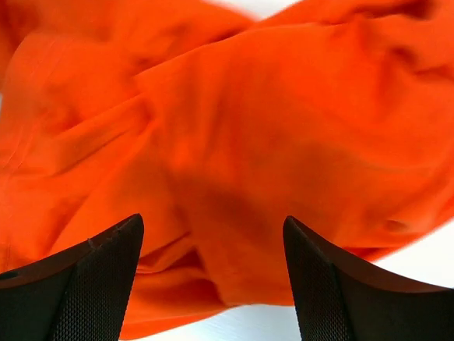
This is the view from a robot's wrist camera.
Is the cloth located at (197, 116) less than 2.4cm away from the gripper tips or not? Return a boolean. false
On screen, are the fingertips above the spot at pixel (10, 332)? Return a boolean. true
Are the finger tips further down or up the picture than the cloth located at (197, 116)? down
